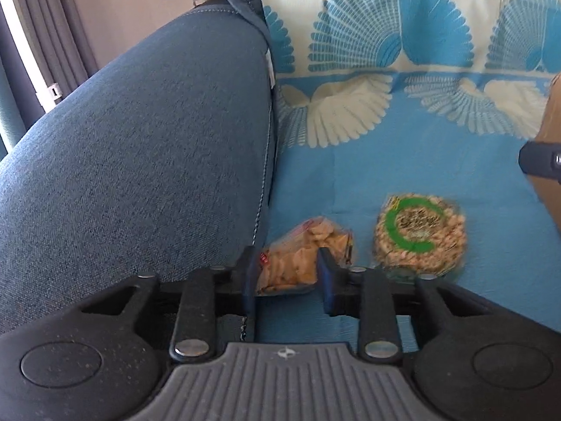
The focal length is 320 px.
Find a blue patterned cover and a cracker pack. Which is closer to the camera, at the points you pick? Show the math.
Blue patterned cover: pixel (428, 168), depth ≈ 33.4 cm
Cracker pack: pixel (305, 259), depth ≈ 22.5 cm
Comparison: 22.5 < 33.4
Closer to the camera: cracker pack
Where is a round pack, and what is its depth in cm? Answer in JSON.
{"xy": [420, 233], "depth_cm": 24.2}
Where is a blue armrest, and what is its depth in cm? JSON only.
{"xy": [134, 164], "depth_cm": 15.1}
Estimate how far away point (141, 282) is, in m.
0.09
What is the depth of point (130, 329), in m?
0.06
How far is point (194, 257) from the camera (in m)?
0.15
